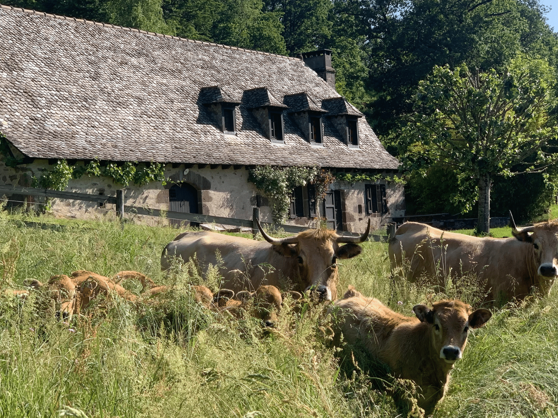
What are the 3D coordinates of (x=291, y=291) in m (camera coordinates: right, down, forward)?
(0.12, 0.79, 6.38)

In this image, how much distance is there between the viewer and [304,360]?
4044 millimetres

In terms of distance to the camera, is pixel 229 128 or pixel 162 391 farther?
pixel 229 128

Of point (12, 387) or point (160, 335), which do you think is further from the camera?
point (160, 335)

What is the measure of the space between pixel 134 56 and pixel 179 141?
478 centimetres

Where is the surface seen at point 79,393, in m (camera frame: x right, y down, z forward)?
(-1.23, 1.14, 4.09)

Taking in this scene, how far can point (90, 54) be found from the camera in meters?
23.2

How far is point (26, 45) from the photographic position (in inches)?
838

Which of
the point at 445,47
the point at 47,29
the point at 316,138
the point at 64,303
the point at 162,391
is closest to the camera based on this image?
the point at 162,391

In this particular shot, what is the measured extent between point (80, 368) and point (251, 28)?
43244 mm

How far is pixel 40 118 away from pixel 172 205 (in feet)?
16.2

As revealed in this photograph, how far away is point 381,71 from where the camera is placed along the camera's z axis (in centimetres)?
4477

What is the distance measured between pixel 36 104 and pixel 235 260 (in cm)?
1339

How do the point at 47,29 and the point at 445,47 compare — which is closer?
the point at 47,29

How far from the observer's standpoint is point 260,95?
86.2 ft

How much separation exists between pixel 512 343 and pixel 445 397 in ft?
3.88

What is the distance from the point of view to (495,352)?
233 inches

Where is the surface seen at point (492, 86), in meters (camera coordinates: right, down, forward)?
(7.31, -4.18, 22.79)

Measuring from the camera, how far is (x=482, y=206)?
2489 cm

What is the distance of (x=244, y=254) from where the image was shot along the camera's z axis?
27.6 ft

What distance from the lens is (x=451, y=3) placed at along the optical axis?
4309 centimetres

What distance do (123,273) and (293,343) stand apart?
10.2ft

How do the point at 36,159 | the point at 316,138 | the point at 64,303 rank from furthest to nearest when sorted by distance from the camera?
the point at 316,138 → the point at 36,159 → the point at 64,303
